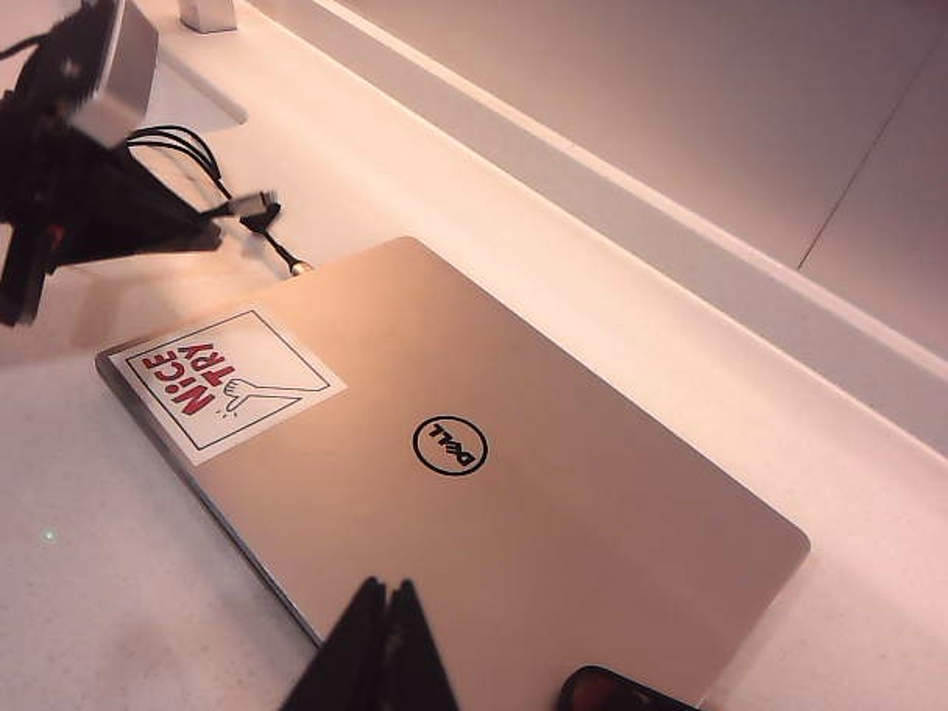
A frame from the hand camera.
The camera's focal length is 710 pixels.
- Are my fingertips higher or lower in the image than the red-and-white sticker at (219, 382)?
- In the image, the fingertips appear lower than the red-and-white sticker at (219, 382).
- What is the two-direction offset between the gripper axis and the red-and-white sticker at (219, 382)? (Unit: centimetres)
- It's 12.4 centimetres to the left and 13.9 centimetres down.
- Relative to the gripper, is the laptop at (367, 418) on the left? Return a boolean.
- True
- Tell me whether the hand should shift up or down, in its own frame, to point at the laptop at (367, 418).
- In the gripper's own frame, the vertical direction toward the laptop at (367, 418) is down.
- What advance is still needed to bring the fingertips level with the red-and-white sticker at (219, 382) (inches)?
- 9.7 inches or so.
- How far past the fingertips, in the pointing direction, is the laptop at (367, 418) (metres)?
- 0.237 metres forward.
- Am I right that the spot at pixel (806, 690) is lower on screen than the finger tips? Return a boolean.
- True.
